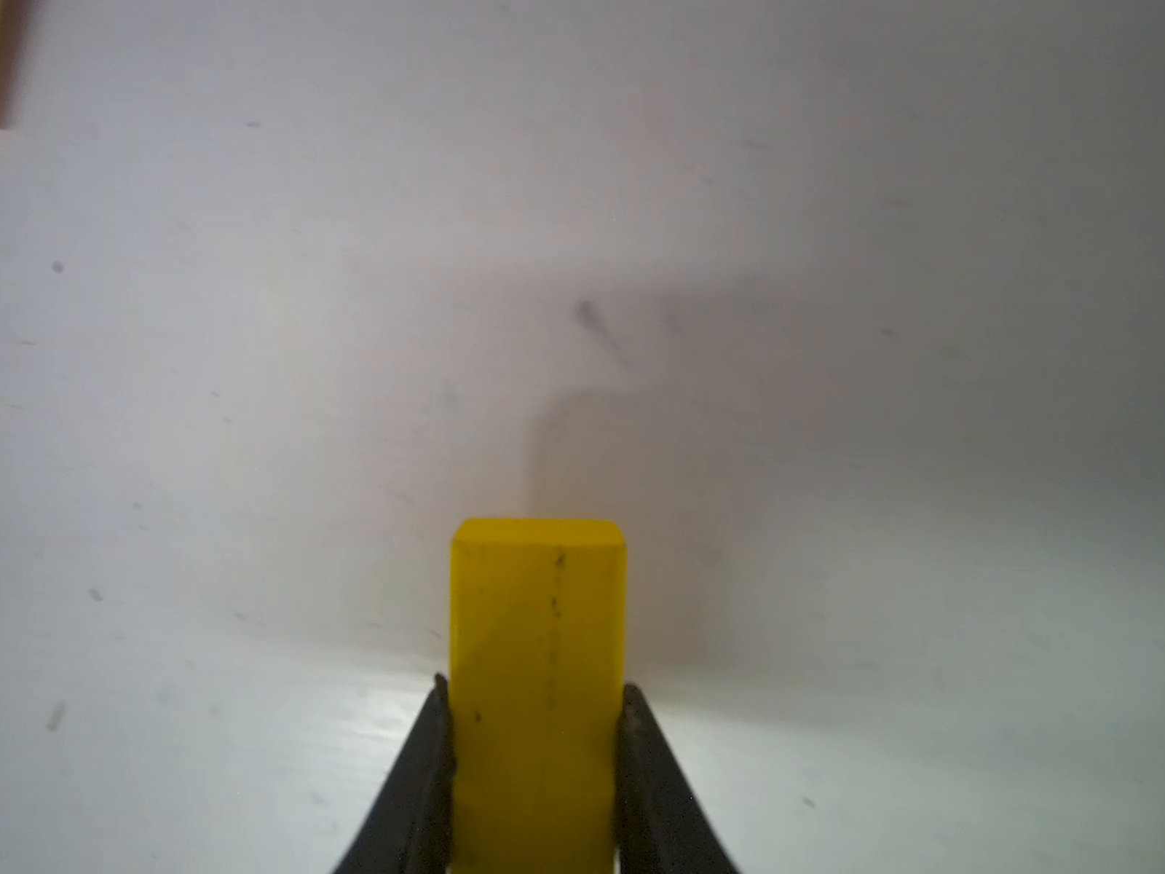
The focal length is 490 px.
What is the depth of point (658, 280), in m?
0.112
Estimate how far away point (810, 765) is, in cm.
11.4
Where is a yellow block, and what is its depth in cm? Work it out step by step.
Location: (534, 572)
Edge pixels: (449, 696), (621, 699)
Span in the image = √((621 - 449)² + (699 - 696)²) = 172 px
Actual span ≈ 2.8 cm
Distance = focal length × actual span / span in the image = 490 × 2.8 / 172 = 8.0 cm
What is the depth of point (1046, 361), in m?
0.109
